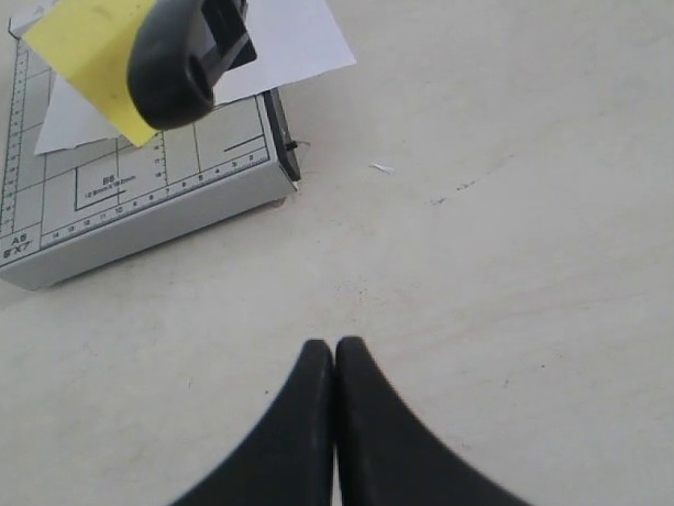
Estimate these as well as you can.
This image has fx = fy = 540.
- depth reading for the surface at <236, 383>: 27.9cm
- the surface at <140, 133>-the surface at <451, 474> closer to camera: the surface at <451, 474>
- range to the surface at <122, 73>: 27.8cm
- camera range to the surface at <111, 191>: 30.9cm
